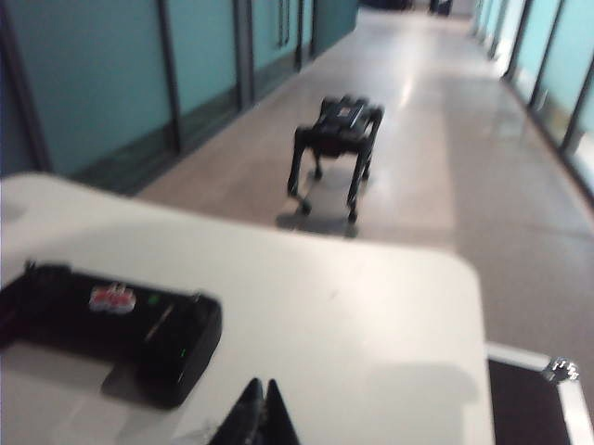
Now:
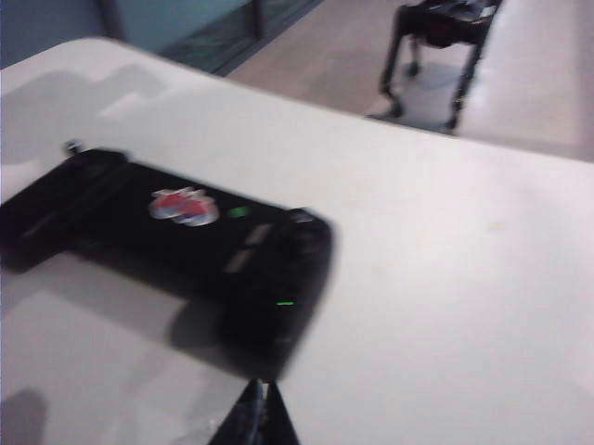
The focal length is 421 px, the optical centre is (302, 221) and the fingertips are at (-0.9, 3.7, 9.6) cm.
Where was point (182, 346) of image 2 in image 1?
[110, 396]
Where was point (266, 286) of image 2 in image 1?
[169, 345]
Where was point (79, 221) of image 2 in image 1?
[35, 317]
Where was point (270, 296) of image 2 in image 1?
[173, 351]
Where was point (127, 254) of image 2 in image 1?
[72, 336]
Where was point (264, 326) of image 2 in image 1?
[169, 370]
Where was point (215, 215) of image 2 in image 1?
[135, 304]
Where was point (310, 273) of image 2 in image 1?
[202, 334]
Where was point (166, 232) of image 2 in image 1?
[100, 319]
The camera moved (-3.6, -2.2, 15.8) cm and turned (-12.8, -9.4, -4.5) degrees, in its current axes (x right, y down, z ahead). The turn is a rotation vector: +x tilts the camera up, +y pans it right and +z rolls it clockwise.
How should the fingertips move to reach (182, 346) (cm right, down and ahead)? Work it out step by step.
Same point in image 1: (110, 396)
Lens distortion: small
Corrected for the turn = (110, 396) rotated by (12.8, 9.4, 4.5) degrees = (189, 276)
Parallax in y = 276 − 346 = -70 px
Pixels from centre = 276 − 221 = 55 px
Depth = (focal length × move down − pixels from centre × move ahead) / parallax = (421 × (-2.2) − 55 × 15.8) / (-70) = (-926.2 − 869) / (-70) = -1795.2 / (-70) = 25.6 cm
Right of the camera = (x − centre x) × depth / focal length = (182 − 302) × 25.6 / 421 = -7.3 cm
Down from the camera = (y − centre y) × depth / focal length = (346 − 221) × 25.6 / 421 = 7.6 cm
Offset = (right, down, depth) − fingertips = (-7.3, 7.6, 25.6) − (-0.9, 3.7, 9.6) = (-6.4, 3.9, 16.0) cm
Between the fingers? no
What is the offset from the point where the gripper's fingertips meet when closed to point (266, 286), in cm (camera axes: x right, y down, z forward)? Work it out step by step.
Same point in image 1: (169, 345)
Lens distortion: small
Corrected for the turn = (169, 345) rotated by (12.8, 9.4, 4.5) degrees = (240, 237)
Parallax in y = 237 − 286 = -49 px
Pixels from centre = 237 − 221 = 16 px
Depth = (focal length × move down − pixels from centre × move ahead) / parallax = (421 × (-2.2) − 16 × 15.8) / (-49) = (-926.2 − 252.8) / (-49) = -1179 / (-49) = 24.1 cm
Right of the camera = (x − centre x) × depth / focal length = (266 − 302) × 24.1 / 421 = -2.1 cm
Down from the camera = (y − centre y) × depth / focal length = (286 − 221) × 24.1 / 421 = 3.7 cm
Offset = (right, down, depth) − fingertips = (-2.1, 3.7, 24.1) − (-0.9, 3.7, 9.6) = (-1.2, 0.0, 14.5) cm
Between the fingers? no
